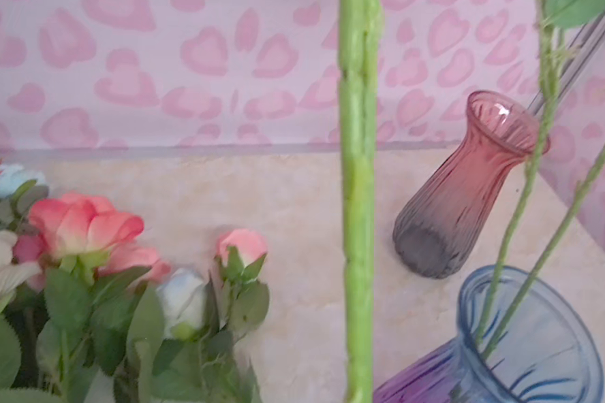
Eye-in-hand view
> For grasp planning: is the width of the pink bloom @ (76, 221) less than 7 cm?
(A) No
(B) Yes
B
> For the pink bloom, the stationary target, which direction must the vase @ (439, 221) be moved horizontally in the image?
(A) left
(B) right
A
